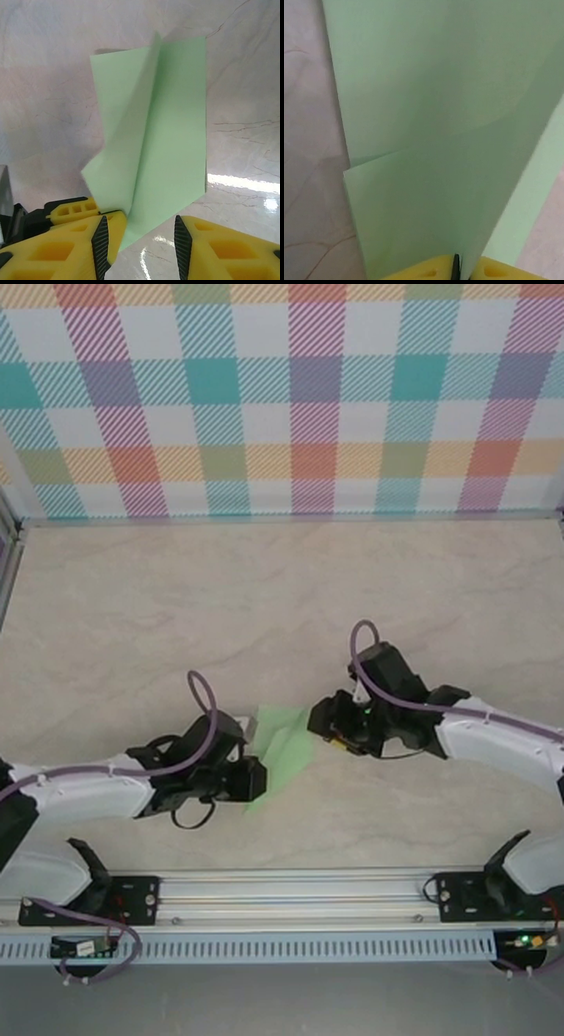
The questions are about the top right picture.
What is the fingertip distance to the sheet @ (x=463, y=89)?
5.5 centimetres
